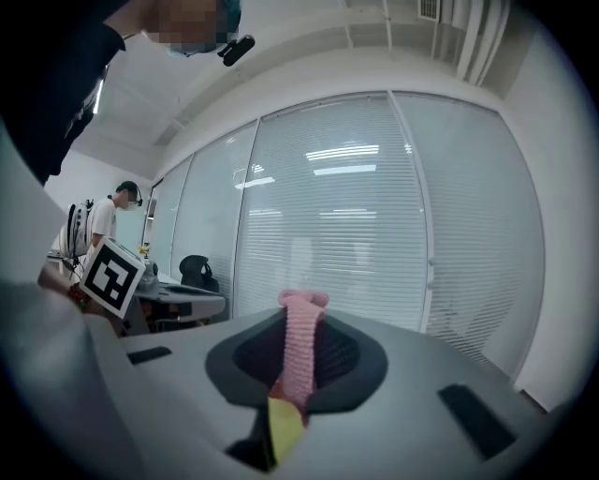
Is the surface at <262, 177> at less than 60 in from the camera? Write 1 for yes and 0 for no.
1
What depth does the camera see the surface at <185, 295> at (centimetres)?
In camera coordinates, the surface at <185, 295> has a depth of 14.8 cm.
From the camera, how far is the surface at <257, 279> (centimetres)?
The depth of the surface at <257, 279> is 82.3 cm.
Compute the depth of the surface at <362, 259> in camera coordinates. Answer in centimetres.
The distance from the camera to the surface at <362, 259> is 62.1 cm.
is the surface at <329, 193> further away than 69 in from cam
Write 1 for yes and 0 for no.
0
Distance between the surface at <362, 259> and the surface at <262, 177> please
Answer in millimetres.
The surface at <262, 177> lies at a distance from the surface at <362, 259> of about 800 mm.
